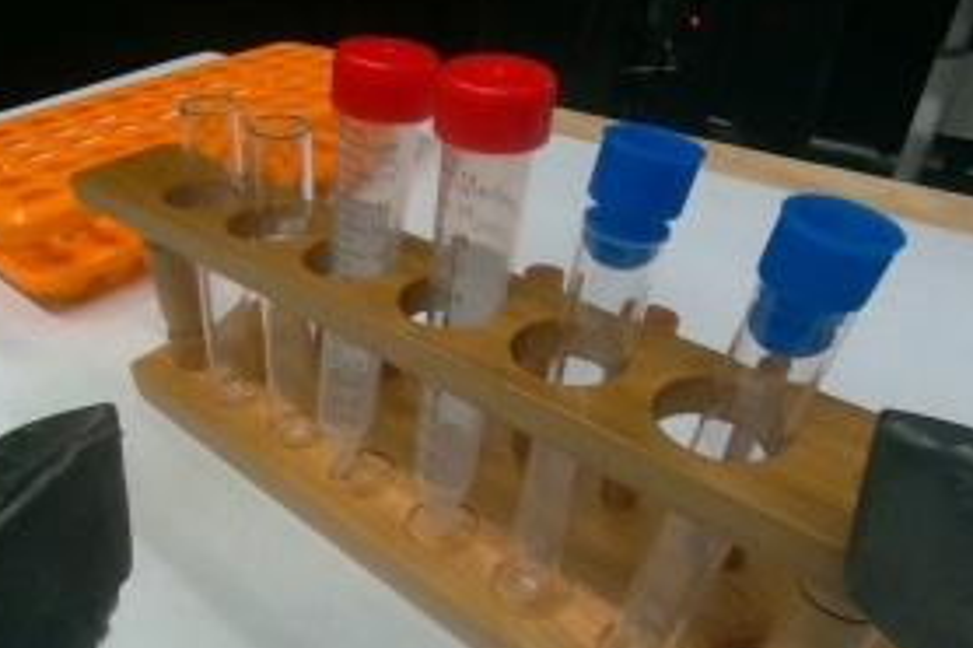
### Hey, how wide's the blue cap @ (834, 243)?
1.4 centimetres

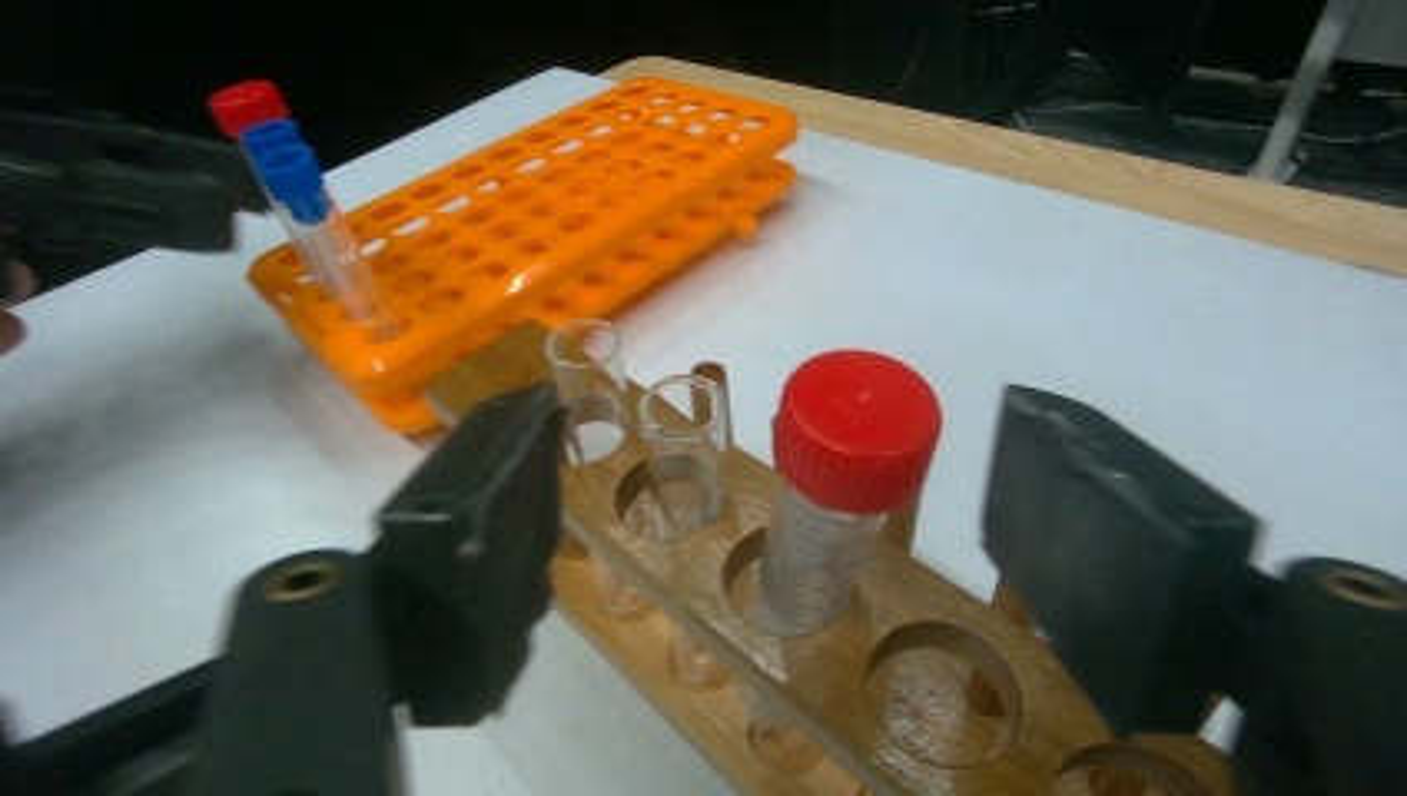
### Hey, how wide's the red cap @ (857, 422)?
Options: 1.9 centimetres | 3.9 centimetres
1.9 centimetres

